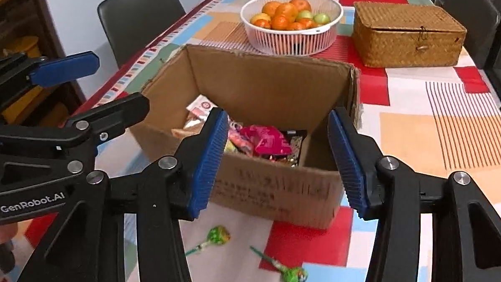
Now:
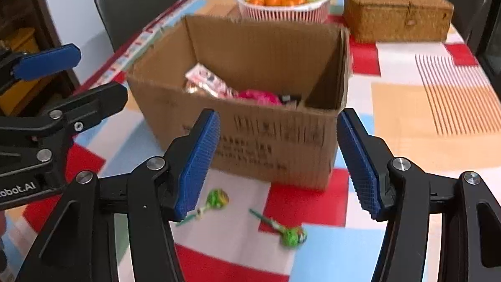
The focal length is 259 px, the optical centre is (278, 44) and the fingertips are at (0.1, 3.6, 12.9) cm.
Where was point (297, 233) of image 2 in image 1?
[298, 274]
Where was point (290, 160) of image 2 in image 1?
[293, 206]
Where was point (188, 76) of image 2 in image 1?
[190, 108]
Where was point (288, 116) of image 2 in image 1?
[292, 173]
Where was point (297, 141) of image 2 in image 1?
[301, 193]
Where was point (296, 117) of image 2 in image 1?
[299, 175]
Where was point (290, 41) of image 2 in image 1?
[296, 77]
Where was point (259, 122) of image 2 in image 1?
[261, 176]
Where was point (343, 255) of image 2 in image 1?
out of view
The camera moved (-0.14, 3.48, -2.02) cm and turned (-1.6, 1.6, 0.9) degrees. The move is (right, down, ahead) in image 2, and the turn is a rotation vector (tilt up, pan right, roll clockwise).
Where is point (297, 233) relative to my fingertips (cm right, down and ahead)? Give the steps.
In image 1: (298, 274)
Lens distortion: too large to triangulate
Estimated depth ≈ 21.0 cm
Right of the camera ≈ 2.0 cm
Down from the camera ≈ 19.1 cm
Offset = (right, down, depth) - fingertips = (2.0, 19.1, 21.0) - (0.1, 3.6, 12.9) = (1.9, 15.5, 8.1) cm
Between the fingers? no
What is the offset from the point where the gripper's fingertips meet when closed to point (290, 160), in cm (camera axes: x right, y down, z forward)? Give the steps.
In image 1: (293, 206)
Lens distortion: too large to triangulate
Estimated depth ≈ 24.0 cm
Right of the camera ≈ 1.2 cm
Down from the camera ≈ 11.6 cm
Offset = (right, down, depth) - fingertips = (1.2, 11.6, 24.0) - (0.1, 3.6, 12.9) = (1.1, 8.0, 11.1) cm
Between the fingers? no
